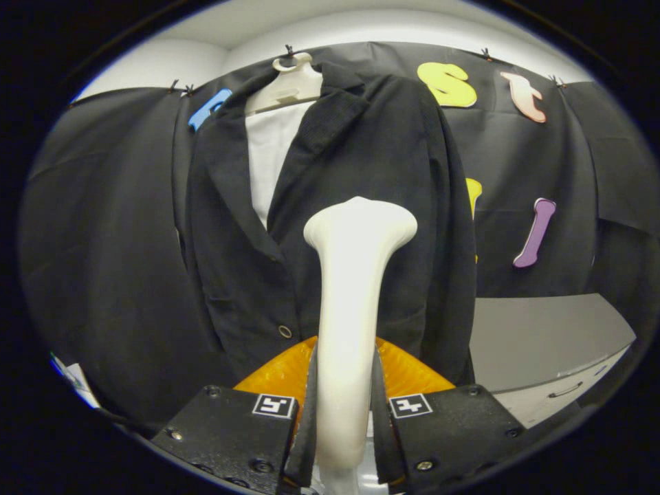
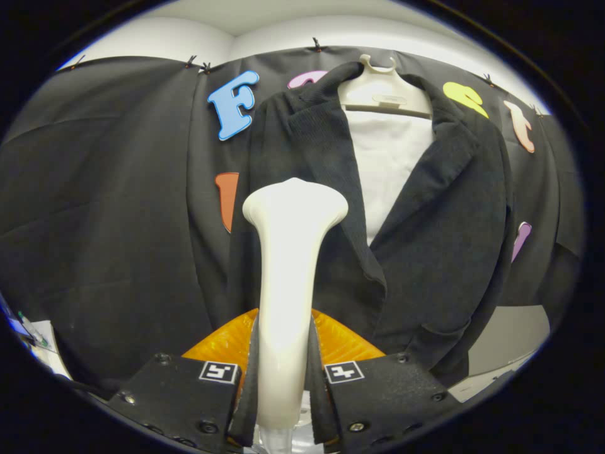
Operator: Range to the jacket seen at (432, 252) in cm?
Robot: 19.6 cm
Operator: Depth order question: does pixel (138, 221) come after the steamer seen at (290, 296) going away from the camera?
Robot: yep
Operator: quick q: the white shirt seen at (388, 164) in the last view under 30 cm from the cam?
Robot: yep
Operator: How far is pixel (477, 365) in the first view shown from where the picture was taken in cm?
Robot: 21.9 cm
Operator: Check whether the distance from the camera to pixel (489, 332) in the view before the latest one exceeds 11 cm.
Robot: yep
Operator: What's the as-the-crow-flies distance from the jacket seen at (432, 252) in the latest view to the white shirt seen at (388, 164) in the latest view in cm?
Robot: 12.5 cm
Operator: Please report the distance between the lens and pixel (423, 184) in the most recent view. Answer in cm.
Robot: 18.4 cm
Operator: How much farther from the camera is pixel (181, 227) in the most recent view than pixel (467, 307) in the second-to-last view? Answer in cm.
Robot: 48.6 cm
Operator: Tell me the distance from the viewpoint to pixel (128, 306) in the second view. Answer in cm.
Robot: 52.0 cm
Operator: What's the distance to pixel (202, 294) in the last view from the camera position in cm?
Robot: 84.5 cm
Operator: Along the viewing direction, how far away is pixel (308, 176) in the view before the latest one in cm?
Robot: 22.8 cm
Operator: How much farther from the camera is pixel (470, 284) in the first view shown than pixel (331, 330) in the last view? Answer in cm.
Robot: 12.5 cm
